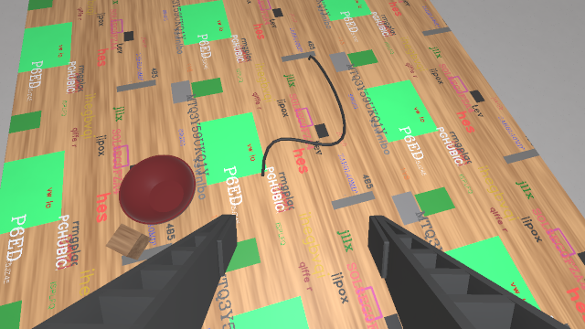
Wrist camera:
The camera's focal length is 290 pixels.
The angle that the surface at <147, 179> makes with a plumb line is 45 degrees.
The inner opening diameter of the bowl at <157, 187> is 90 millimetres.
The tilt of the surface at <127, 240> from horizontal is 0 degrees.
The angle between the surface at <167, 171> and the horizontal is 45 degrees.
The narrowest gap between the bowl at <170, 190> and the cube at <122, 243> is 9 millimetres.
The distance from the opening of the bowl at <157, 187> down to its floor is 31 millimetres.
